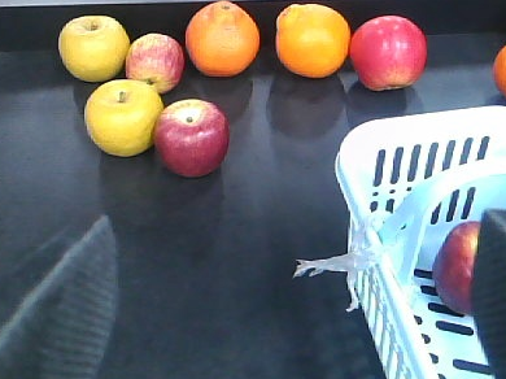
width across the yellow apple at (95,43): 3.0 inches
